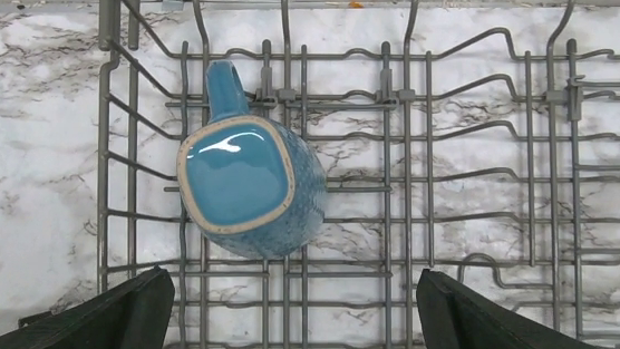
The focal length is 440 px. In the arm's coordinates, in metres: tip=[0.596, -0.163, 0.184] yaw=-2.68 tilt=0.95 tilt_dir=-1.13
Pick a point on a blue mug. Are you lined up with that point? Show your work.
Blue mug: pixel (251, 178)
Spot straight below the gripper: (298, 271)
Error right in the picture ≈ -0.019 m
Error up in the picture ≈ 0.042 m
Picture right, in the arm's axes = (cos(yaw), sin(yaw)) = (cos(-2.68), sin(-2.68)) = (-0.895, -0.445)
Picture up, in the arm's axes = (-sin(yaw), cos(yaw)) = (0.445, -0.895)
Move = error right × picture right + error up × picture up = -0.019 × (-0.895, -0.445) + 0.042 × (0.445, -0.895) = (0.036, -0.029) m
Goal = tip + move = (0.596, -0.163) + (0.036, -0.029) = (0.632, -0.192) m
Length of the move = √(0.036² + (-0.029)²) = 0.046 m
Lined up (within 0.02 m)? 0.046 ≥ 0.02, so no
